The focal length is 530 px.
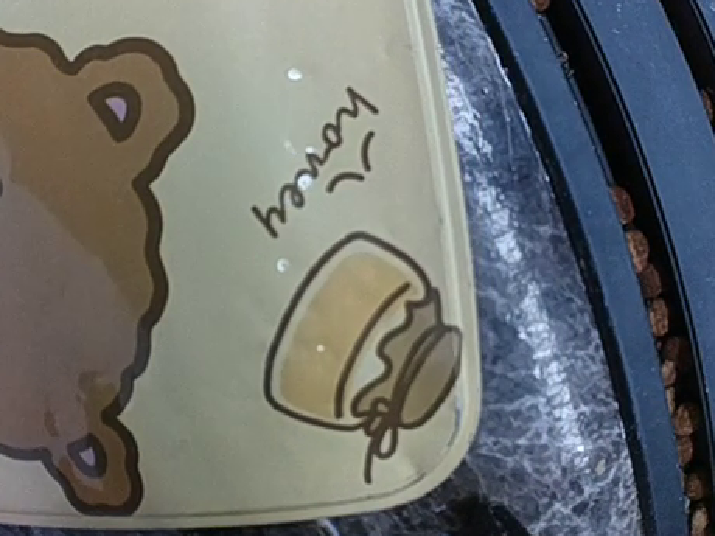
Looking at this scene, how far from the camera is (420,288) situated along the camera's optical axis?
0.082m

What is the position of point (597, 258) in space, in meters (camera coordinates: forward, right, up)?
(0.092, 0.045, 0.002)

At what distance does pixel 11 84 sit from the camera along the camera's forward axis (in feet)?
0.253

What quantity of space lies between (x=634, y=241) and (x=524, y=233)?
0.025 meters

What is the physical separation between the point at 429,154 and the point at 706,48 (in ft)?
0.229

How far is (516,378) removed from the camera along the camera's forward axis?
9.4 centimetres

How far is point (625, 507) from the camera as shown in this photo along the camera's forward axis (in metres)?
0.097

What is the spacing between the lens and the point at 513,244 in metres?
0.092

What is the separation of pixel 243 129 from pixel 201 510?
0.065 metres

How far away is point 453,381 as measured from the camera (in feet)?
0.273

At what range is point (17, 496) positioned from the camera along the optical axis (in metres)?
0.083

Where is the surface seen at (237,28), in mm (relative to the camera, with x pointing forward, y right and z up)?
(79, -19, 38)

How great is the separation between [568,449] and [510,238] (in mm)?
43

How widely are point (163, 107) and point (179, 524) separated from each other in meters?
0.072

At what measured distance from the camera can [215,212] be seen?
80 mm

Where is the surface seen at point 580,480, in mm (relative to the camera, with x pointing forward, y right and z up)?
(96, 45, -43)

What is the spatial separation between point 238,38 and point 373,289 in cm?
4.6

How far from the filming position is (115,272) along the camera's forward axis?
0.263ft
